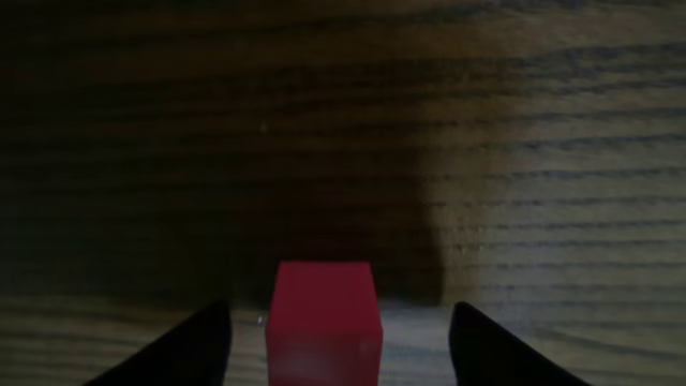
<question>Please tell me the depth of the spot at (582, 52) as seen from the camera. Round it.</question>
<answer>about 8 cm</answer>
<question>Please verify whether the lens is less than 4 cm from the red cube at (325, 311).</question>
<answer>nope</answer>
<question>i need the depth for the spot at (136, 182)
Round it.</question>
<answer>about 9 cm</answer>
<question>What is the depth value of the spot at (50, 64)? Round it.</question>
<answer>about 8 cm</answer>
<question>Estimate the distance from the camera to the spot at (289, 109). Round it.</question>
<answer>about 8 cm</answer>
